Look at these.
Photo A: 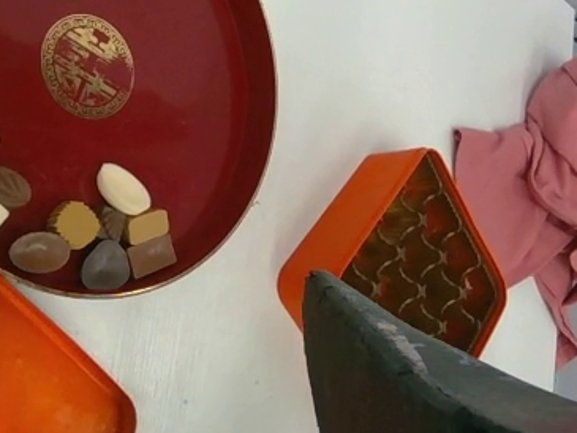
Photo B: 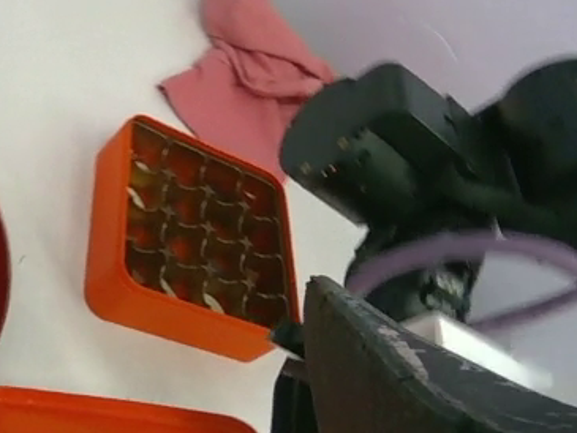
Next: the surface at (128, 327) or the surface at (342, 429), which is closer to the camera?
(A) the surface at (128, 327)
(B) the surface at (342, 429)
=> (B) the surface at (342, 429)
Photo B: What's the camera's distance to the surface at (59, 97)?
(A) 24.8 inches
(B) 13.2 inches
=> (A) 24.8 inches
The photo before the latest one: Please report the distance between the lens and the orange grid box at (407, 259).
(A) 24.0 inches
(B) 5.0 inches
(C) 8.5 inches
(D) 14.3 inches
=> (A) 24.0 inches
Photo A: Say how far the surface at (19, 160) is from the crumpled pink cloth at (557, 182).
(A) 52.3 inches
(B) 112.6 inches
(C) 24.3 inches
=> (C) 24.3 inches
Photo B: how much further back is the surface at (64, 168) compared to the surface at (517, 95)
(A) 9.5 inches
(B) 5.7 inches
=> (A) 9.5 inches
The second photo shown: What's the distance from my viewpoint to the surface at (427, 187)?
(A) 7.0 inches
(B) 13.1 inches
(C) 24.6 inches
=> (B) 13.1 inches
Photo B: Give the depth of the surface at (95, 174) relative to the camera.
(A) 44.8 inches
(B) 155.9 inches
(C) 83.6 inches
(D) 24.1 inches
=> (D) 24.1 inches
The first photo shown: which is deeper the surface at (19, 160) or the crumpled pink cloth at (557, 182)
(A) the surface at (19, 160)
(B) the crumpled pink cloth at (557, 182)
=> (B) the crumpled pink cloth at (557, 182)
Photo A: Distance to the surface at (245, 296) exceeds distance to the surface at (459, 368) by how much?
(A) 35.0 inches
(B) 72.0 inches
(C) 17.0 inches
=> (C) 17.0 inches
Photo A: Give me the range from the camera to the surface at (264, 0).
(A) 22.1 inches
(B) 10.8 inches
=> (A) 22.1 inches
